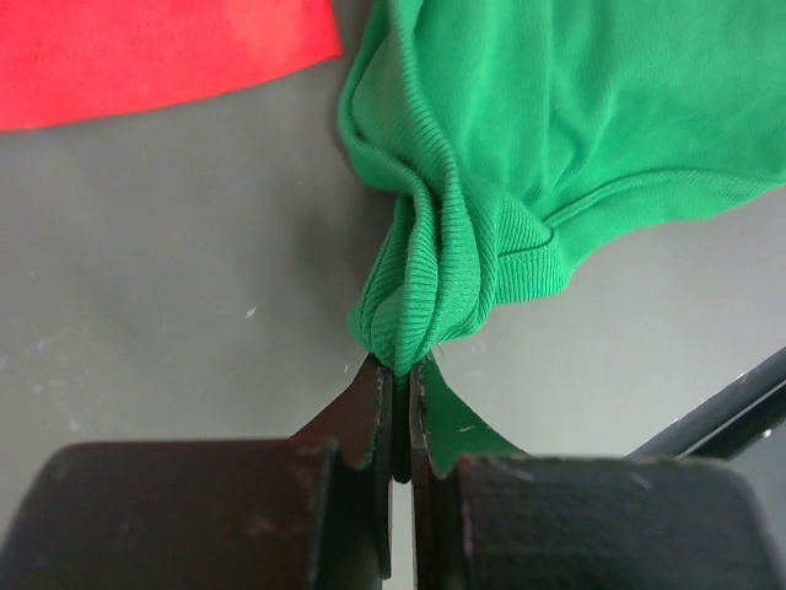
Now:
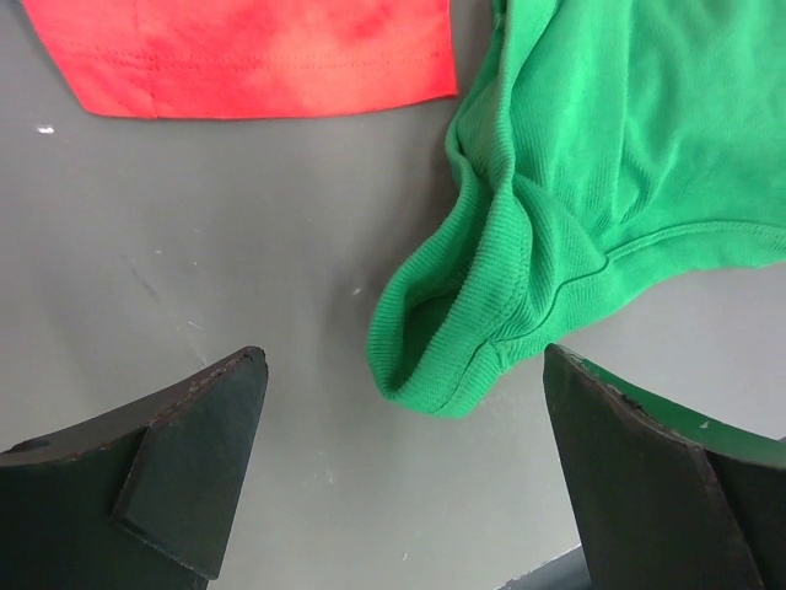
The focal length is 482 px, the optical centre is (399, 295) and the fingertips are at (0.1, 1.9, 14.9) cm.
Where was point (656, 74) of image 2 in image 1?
[586, 7]
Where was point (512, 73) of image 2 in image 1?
[410, 25]
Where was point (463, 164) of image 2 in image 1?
[367, 147]
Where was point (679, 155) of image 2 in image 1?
[617, 105]
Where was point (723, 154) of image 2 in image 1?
[668, 100]
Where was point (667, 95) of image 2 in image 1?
[599, 33]
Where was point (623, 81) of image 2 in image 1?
[546, 21]
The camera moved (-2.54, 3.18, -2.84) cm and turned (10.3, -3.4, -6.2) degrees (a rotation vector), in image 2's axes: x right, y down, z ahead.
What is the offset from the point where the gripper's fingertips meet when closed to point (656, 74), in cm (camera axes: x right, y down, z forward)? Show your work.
Match in image 1: (586, 7)
Lens distortion: small
Corrected for the turn = (586, 7) rotated by (-10.3, 3.4, 6.2) degrees = (627, 130)
Shift in y = 130 - 74 = 56 px
Pixels from centre = 130 - 295 = -165 px
Depth = (focal length * move down - pixels from centre * move ahead) / shift = (482 * 3.18 - (-165) * (-2.84)) / 56 = (1532.76 - 468.6) / 56 = 1064.16 / 56 = 19.0 cm
Right of the camera ~ 10.3 cm
Down from the camera ~ -8.8 cm
From the fingertips = (right, down, depth) - fingertips = (10.3, -8.8, 19.0) - (0.1, 1.9, 14.9) = (10.2, -10.7, 4.1) cm
Between the fingers? no
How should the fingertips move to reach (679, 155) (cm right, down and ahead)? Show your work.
Match in image 1: (617, 105)
Lens distortion: small
Corrected for the turn = (617, 105) rotated by (-10.3, 3.4, 6.2) degrees = (655, 220)
Shift in y = 220 - 155 = 65 px
Pixels from centre = 220 - 295 = -75 px
Depth = (focal length * move down - pixels from centre * move ahead) / shift = (482 * 3.18 - (-75) * (-2.84)) / 65 = (1532.76 - 213) / 65 = 1319.76 / 65 = 20.3 cm
Right of the camera ~ 12.0 cm
Down from the camera ~ -6.0 cm
From the fingertips = (right, down, depth) - fingertips = (12.0, -6.0, 20.3) - (0.1, 1.9, 14.9) = (11.9, -7.9, 5.4) cm
Between the fingers? no
